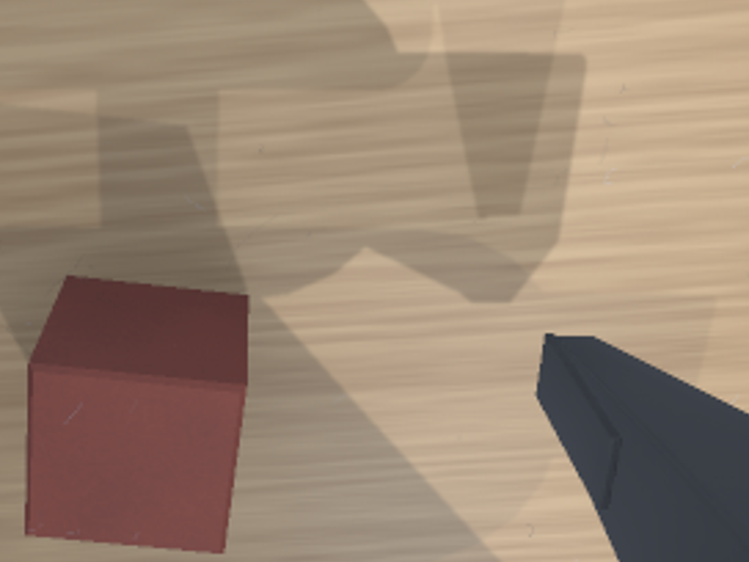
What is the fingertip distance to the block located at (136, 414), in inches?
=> 0.7 inches
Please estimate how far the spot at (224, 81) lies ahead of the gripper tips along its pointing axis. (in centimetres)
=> 2.0 centimetres
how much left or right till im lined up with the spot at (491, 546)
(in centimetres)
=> right by 4.6 centimetres
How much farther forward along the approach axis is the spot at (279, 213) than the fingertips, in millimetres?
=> 20 millimetres
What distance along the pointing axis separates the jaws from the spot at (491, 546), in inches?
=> 0.9 inches
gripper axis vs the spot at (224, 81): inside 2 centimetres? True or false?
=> false
